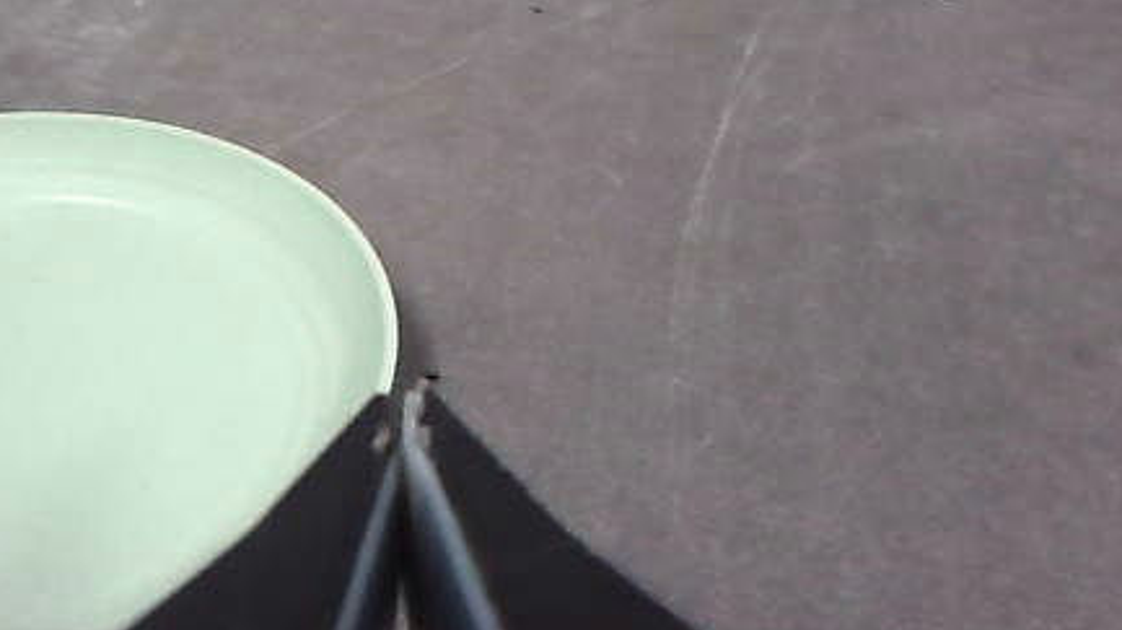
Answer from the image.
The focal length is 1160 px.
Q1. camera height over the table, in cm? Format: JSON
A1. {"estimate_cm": 21.6}

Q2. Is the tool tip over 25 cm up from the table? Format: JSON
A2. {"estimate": false}

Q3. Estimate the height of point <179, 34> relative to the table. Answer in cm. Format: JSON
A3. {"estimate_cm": 0.0}

